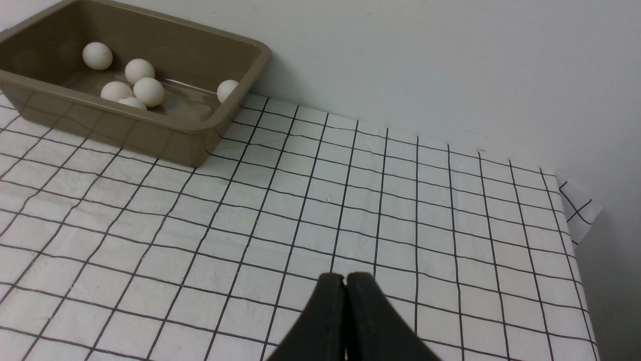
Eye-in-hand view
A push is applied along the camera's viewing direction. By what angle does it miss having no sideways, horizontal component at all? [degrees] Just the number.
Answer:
47
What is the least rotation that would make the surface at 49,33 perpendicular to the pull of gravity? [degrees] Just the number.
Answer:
81
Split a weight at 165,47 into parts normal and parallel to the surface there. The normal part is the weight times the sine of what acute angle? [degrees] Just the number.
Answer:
4
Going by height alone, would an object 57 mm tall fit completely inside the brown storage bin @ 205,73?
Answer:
yes
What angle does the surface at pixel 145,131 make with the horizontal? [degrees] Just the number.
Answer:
73
